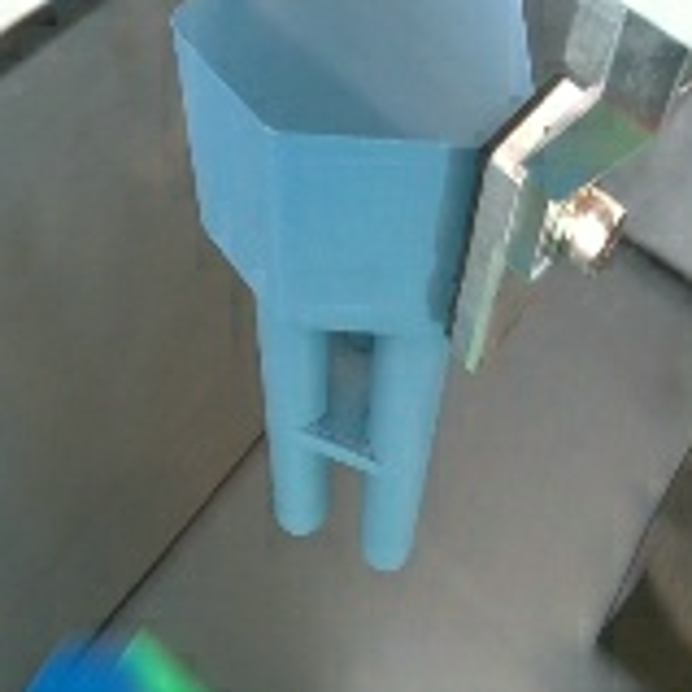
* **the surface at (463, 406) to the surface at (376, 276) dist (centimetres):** 31.0
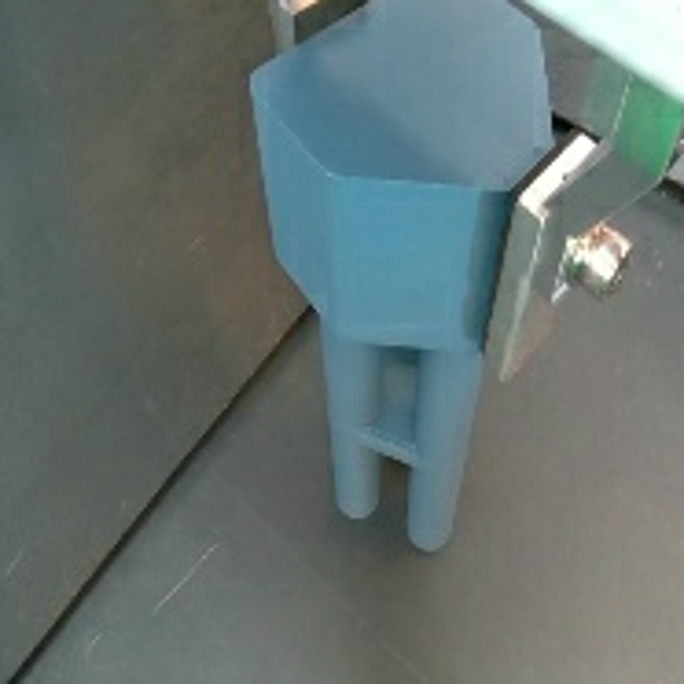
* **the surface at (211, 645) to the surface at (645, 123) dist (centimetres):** 19.6
